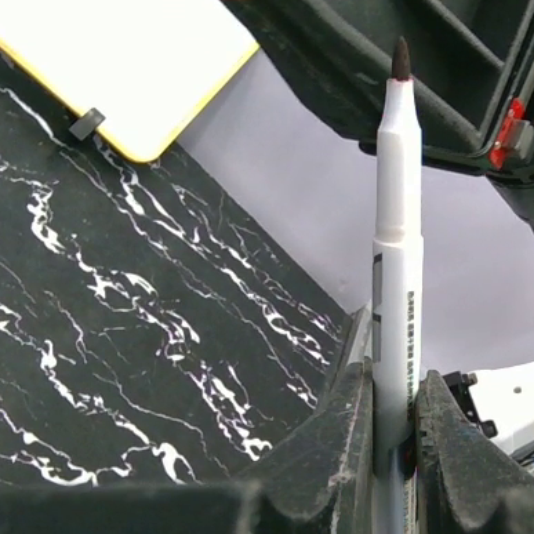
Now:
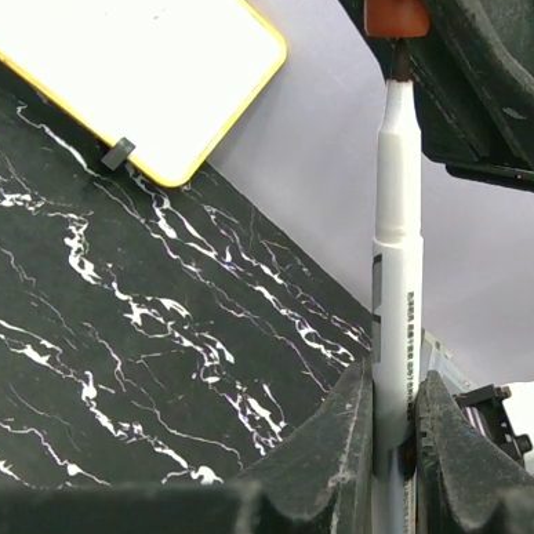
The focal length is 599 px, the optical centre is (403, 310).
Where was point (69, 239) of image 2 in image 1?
[32, 206]
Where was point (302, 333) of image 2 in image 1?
[269, 318]
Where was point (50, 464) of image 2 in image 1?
[5, 431]
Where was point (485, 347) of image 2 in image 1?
[449, 343]
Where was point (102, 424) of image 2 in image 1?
[61, 394]
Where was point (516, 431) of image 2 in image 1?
[482, 417]
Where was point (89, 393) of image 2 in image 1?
[48, 362]
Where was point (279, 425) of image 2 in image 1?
[243, 407]
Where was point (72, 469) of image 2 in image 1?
[28, 438]
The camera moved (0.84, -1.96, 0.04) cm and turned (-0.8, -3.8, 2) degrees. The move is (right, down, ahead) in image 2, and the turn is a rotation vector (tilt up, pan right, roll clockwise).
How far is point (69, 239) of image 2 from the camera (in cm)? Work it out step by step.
In image 1: (32, 206)
Lens distortion: small
Without the rotation = (32, 206) rotated by (0.8, 3.8, -2) degrees = (81, 213)
Disparity in y = 213 - 239 = -26 px
Pixels from centre = 213 - 310 = -97 px
Depth = (focal length * move down - pixels from centre * move ahead) / disparity = (599 * (-1.96) - (-97) * 0.04) / (-26) = (-1174.04 - (-3.88)) / (-26) = -1170.16 / (-26) = 45.0 cm
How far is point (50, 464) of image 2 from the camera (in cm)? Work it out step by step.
In image 1: (5, 431)
Lens distortion: too large to triangulate
Depth by eye ≈ 34.5 cm
